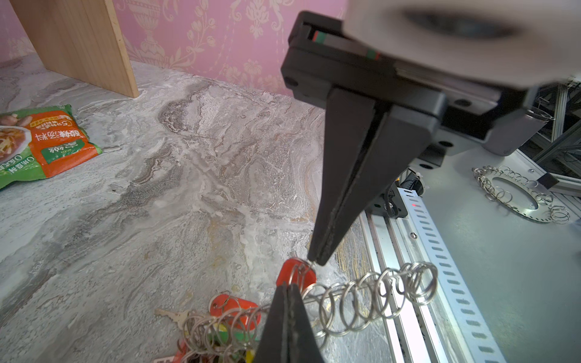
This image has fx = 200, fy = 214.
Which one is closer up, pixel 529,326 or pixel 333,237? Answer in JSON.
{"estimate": "pixel 333,237"}
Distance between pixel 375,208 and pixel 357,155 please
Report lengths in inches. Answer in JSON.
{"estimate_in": 10.3}
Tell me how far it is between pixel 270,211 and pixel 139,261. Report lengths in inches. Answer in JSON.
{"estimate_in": 6.1}
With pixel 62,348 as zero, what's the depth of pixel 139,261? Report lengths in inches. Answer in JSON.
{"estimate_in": 2.1}
